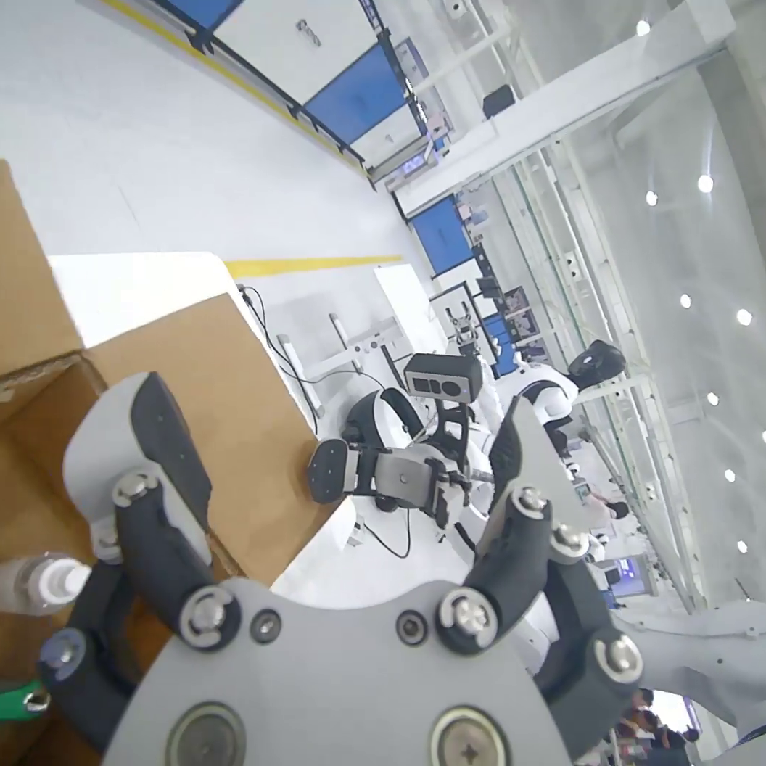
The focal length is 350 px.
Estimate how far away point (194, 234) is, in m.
1.59
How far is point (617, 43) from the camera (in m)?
3.53
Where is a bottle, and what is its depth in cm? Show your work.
Location: (33, 579)
Endpoints: (31, 556), (41, 615)
Span in the image = sqrt((41 - 31)^2 + (615 - 556)^2) = 60 px
Actual span: about 3.7 cm
Depth = focal length * actual span / span in the image = 350 * 3.7 / 60 = 21.6 cm
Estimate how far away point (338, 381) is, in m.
2.24
